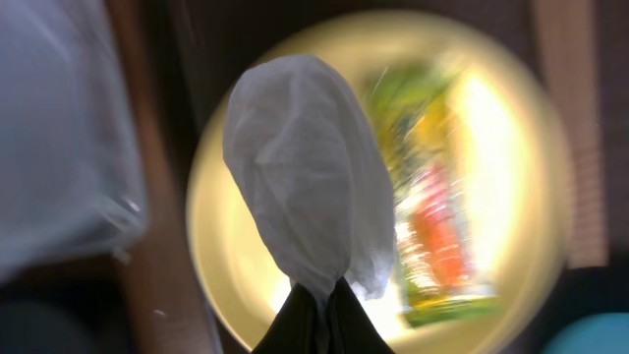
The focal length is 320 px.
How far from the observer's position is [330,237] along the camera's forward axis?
3.37 inches

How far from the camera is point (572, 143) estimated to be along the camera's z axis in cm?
18.8

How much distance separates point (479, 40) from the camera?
17.7 centimetres

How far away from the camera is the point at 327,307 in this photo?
0.236 feet

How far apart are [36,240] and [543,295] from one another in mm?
293

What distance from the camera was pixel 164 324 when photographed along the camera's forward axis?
0.590ft

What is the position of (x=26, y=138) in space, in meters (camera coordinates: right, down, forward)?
(-0.148, -0.020, 0.160)

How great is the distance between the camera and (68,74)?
0.516 ft

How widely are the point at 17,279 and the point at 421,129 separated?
0.23m

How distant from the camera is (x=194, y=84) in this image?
0.17m

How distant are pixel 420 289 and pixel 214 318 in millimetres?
118

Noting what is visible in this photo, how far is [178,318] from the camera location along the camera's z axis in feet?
0.59

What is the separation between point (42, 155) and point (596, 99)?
0.31 metres

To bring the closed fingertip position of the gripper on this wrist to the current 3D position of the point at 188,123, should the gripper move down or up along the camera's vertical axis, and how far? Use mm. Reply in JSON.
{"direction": "up", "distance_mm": 62}

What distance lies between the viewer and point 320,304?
0.07 m

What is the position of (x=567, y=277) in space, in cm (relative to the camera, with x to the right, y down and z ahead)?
(15.7, 6.3, 19.8)

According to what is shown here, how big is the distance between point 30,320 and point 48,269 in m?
0.03

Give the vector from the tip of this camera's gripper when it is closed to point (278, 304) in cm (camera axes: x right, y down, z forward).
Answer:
(-2.1, 3.7, 8.3)

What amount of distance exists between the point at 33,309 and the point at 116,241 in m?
0.06

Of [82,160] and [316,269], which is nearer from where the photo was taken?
[316,269]

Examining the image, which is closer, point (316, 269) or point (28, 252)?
point (316, 269)

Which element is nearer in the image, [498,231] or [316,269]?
[316,269]

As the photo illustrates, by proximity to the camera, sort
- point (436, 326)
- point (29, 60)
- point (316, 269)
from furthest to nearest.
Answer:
point (436, 326) > point (29, 60) > point (316, 269)

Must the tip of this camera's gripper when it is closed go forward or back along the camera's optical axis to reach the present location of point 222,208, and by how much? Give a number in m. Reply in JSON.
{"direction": "forward", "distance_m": 0.067}

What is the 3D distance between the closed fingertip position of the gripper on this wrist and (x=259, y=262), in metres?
0.09

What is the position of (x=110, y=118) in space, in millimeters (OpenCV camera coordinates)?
(-105, -30, 161)

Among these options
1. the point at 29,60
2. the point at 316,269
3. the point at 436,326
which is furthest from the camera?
the point at 436,326
